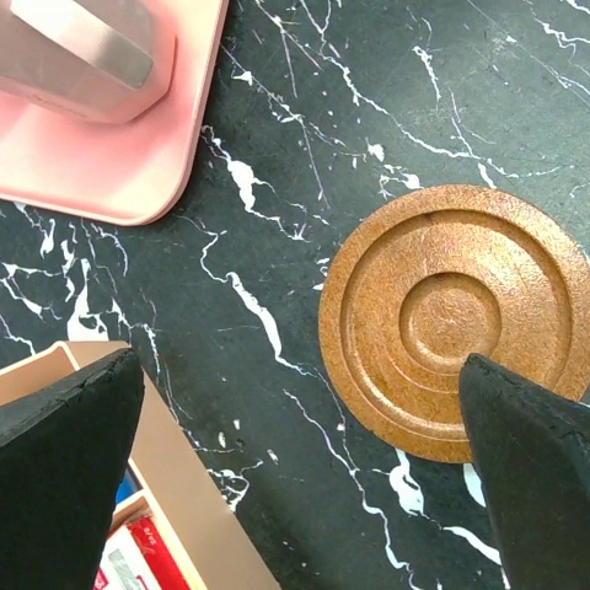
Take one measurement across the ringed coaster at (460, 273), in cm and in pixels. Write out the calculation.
Physical size ≈ 10.9 cm
Edge pixels: (333, 385), (579, 248)
Apparent size = √((579 − 333)² + (385 − 248)²) = 282 px
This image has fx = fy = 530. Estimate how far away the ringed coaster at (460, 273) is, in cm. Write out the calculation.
Depth = focal length × physical size ÷ apparent size = 530 × 10.9 ÷ 282 = 20.5 cm
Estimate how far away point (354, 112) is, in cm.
24.2
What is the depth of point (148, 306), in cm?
28.3
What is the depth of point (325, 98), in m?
0.248
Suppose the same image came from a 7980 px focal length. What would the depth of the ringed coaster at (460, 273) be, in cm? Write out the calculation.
Depth = focal length × physical size ÷ apparent size = 7980 × 10.9 ÷ 282 = 308.4 cm
